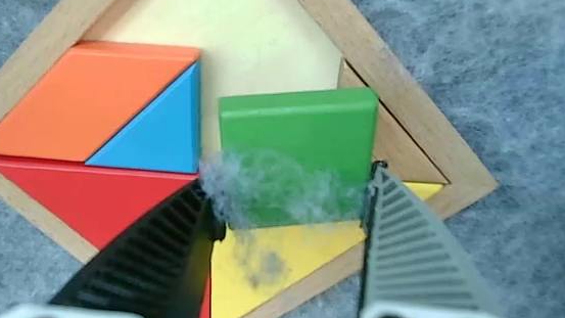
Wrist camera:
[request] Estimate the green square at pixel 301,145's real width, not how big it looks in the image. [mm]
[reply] Around 30 mm
